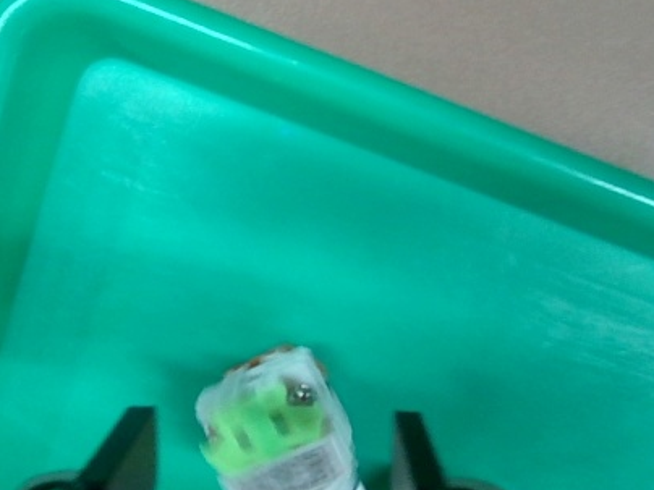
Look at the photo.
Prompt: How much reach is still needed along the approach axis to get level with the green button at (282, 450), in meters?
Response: 0.014 meters

